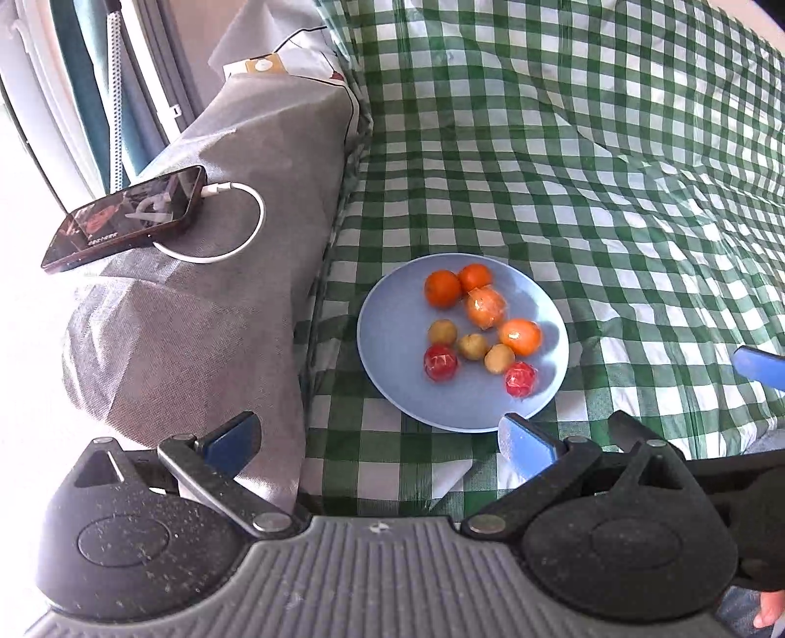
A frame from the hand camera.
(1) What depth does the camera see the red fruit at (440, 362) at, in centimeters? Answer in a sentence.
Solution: It's roughly 29.7 cm from the lens.
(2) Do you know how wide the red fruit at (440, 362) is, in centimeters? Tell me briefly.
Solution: Approximately 2.8 cm.
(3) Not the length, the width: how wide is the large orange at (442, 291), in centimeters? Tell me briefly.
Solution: Just about 3.6 cm.
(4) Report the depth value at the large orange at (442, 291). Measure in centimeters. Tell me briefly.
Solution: Estimated at 34.1 cm.
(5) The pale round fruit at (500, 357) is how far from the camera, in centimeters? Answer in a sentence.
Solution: The depth is 30.2 cm.
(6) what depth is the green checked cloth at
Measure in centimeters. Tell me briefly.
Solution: 47.8 cm.
